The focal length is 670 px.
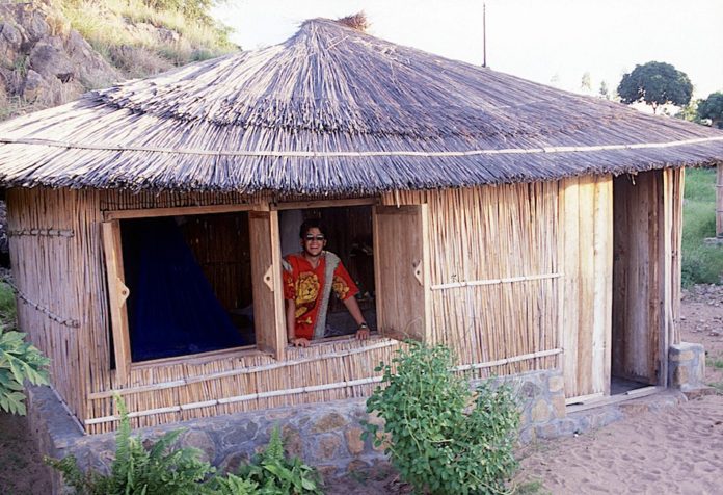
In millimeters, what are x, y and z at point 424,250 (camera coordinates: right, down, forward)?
(399, 16, 4223)

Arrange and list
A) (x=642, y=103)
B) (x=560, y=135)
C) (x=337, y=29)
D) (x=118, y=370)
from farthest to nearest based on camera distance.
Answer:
1. (x=642, y=103)
2. (x=337, y=29)
3. (x=560, y=135)
4. (x=118, y=370)

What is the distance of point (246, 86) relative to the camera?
16.5 feet

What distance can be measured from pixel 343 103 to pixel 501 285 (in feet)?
5.92

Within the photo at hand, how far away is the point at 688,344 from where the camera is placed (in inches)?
230

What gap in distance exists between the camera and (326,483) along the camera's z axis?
14.8ft

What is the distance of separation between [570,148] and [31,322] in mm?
4655

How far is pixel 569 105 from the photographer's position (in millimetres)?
5781

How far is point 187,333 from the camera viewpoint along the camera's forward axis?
5.70 metres

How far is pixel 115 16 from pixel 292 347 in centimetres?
1551

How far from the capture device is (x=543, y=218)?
5.12m

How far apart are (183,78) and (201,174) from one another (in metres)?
1.66

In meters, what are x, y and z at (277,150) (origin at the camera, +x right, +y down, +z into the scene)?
(-0.54, -0.63, 4.28)

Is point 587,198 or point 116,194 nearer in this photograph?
point 116,194

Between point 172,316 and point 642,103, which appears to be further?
point 642,103

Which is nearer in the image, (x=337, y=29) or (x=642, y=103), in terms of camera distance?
(x=337, y=29)

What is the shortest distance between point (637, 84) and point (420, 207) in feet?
81.5

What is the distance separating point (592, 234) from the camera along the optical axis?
17.6ft

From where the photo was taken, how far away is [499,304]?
16.4ft

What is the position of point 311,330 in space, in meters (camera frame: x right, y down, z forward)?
(-0.41, 0.67, 5.38)

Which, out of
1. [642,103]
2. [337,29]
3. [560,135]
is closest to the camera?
[560,135]

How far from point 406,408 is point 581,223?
97.1 inches

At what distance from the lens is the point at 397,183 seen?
4.12 meters
